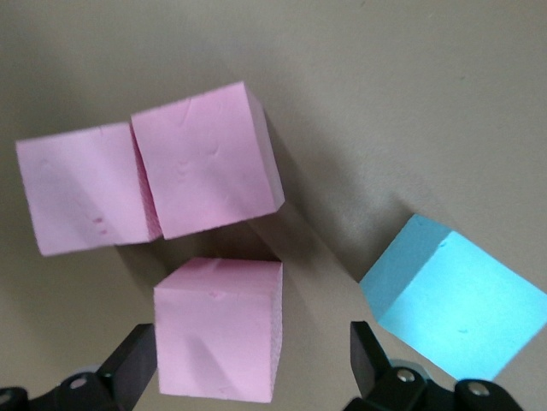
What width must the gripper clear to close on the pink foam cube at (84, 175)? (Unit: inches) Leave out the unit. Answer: 2.5
